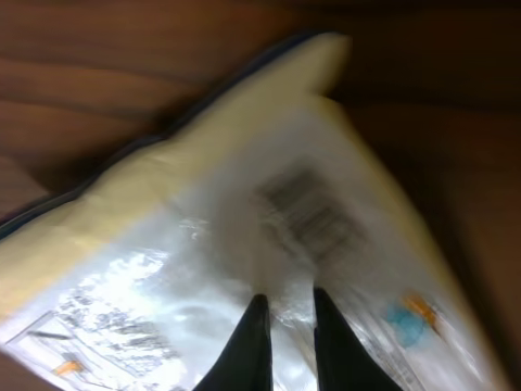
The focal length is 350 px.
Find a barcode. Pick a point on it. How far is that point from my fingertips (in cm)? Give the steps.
Where the fingertips would meet: at (279, 323), depth ~ 9.5 cm
Barcode: at (322, 228), depth ~ 11.2 cm
Forward = object depth - fingertip depth = 11.2 - 9.5 = 1.7 cm
Right of the fingertips ~ 1.4 cm
Down from the fingertips ~ -2.4 cm
Total distance = sqrt(forward**2 + right**2 + down**2) = sqrt(1.7**2 + 1.4**2 + (-2.4)**2) = 3.3 cm
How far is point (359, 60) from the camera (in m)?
0.108
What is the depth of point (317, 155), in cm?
10.8
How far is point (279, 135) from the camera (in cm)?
10.6
